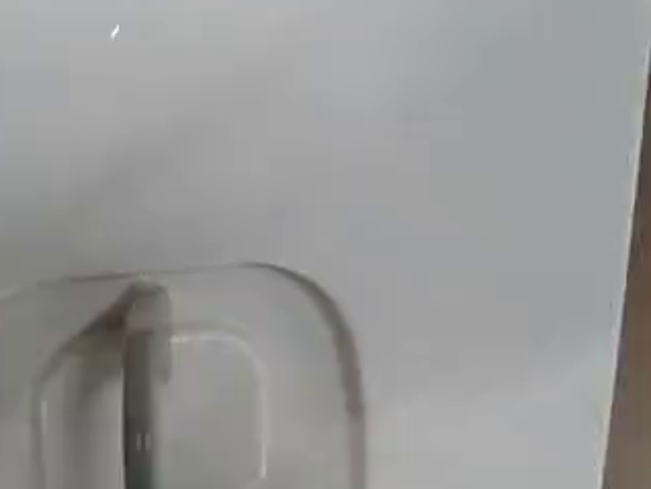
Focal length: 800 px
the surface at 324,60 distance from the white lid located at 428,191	1.4 in.
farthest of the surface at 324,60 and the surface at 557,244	The surface at 557,244.
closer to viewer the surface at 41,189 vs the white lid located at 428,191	The surface at 41,189.
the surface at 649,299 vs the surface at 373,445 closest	The surface at 373,445.
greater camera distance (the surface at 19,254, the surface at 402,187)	The surface at 402,187.
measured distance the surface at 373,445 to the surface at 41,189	3.8 in.
